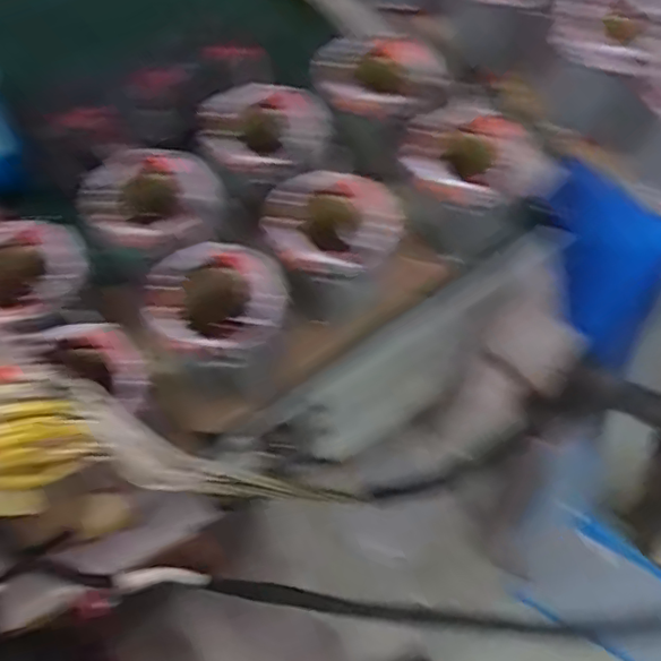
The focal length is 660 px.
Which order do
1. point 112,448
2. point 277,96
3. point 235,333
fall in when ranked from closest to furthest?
point 112,448
point 235,333
point 277,96

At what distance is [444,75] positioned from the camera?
37.28 inches

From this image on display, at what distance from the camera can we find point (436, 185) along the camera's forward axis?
2.798ft

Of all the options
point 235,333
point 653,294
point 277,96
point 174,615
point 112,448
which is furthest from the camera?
point 174,615

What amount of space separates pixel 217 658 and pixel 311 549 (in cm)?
28.4

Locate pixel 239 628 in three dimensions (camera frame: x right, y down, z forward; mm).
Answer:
(-186, 608, 1353)

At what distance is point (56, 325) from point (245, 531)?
2.445 ft

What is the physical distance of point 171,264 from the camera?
0.797m

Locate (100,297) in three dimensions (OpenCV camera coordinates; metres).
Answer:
(-0.273, -0.040, 0.786)

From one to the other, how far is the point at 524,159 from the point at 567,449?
68.9cm

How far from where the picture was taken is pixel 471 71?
1091mm

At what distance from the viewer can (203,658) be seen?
1.334 metres

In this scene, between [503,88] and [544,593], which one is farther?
[544,593]

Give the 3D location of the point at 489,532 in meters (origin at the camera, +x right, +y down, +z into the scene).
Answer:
(0.339, 0.431, 1.416)

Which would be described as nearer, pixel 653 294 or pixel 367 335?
pixel 367 335

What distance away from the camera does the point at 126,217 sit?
82.2cm

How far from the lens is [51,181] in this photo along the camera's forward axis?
976mm

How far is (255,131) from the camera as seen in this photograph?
0.952 metres

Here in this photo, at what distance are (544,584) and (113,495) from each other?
37.26 inches

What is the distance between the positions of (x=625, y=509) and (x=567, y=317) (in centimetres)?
39.1

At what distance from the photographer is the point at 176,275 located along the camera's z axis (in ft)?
2.600

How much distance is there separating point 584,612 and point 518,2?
44.12 inches

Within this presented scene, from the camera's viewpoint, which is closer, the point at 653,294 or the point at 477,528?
the point at 653,294
